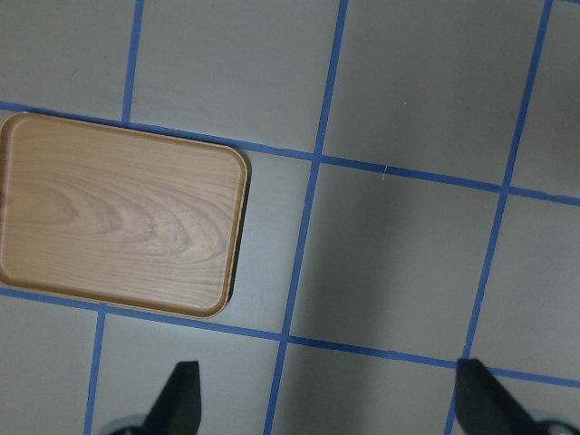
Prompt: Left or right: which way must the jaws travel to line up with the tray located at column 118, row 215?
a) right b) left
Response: b)

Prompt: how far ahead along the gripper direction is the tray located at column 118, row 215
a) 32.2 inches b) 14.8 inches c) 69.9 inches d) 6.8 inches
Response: b)

